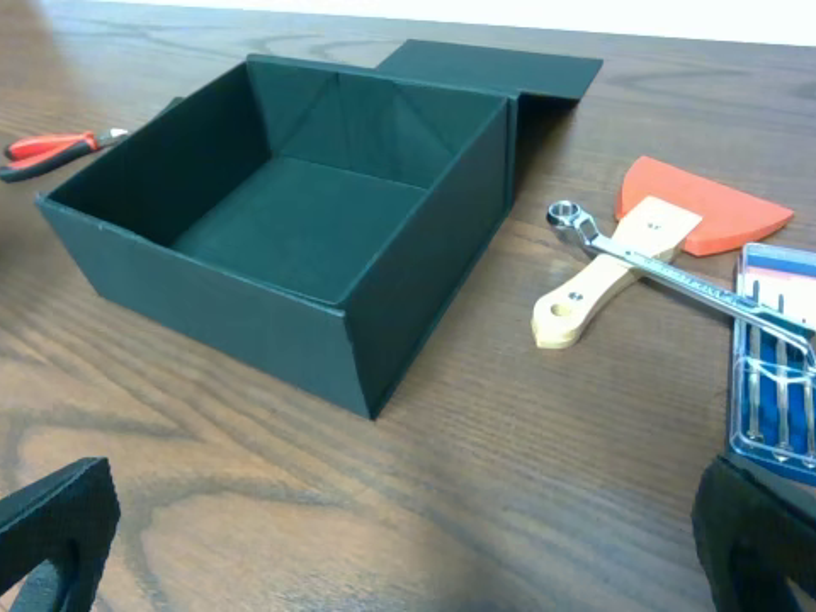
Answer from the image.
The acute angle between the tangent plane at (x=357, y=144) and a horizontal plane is 89 deg.
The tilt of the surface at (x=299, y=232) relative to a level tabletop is 2 deg.
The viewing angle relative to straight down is 44 deg.
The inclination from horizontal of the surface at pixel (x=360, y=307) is 88 deg.
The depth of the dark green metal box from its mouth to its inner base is 7.8 centimetres.
